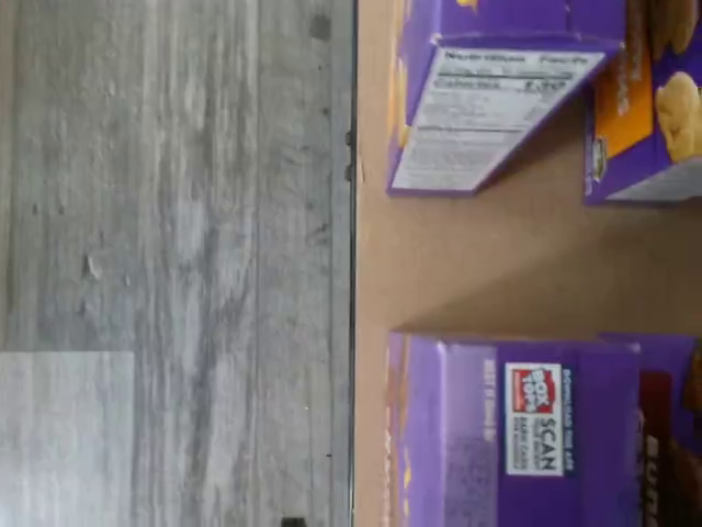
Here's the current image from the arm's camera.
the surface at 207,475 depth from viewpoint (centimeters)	41.2
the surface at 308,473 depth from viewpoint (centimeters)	41.3
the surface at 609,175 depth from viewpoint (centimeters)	32.1
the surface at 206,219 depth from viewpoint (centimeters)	42.2
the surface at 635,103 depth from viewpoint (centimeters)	29.1
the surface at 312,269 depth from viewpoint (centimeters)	42.2
